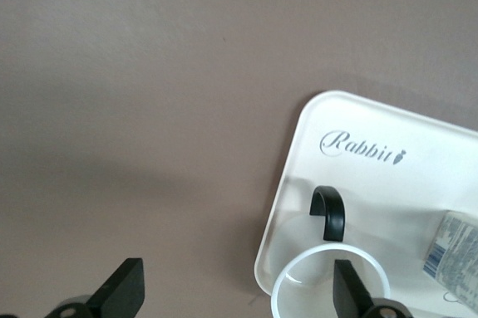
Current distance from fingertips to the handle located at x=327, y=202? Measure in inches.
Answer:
4.8 in.
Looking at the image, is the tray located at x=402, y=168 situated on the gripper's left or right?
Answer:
right
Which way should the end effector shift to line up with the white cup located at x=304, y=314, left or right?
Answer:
The answer is right.
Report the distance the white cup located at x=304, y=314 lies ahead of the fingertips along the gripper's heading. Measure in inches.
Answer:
Roughly 4.9 in.
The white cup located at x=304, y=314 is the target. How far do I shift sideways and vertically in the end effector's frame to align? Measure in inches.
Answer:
Go 2.1 in right and 3.8 in down.
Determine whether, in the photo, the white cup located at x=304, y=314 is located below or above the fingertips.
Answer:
In the photo, the white cup located at x=304, y=314 is below the fingertips.
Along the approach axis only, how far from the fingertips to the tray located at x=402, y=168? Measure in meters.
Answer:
Around 0.166 m to go.
